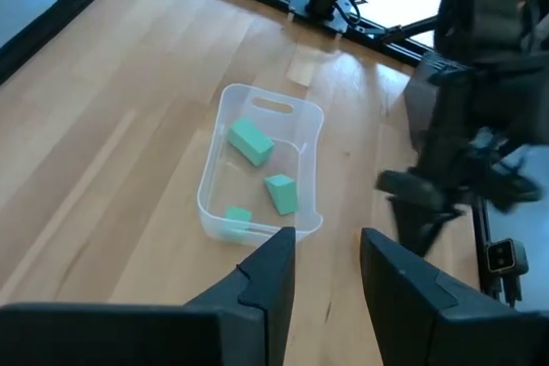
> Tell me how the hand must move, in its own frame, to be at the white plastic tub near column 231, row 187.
It's 10.3 cm left, 9.8 cm down and 32.4 cm forward.
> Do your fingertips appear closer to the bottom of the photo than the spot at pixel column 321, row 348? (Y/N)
N.
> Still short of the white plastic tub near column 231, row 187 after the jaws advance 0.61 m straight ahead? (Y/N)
N
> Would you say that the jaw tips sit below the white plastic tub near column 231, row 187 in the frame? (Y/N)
Y.
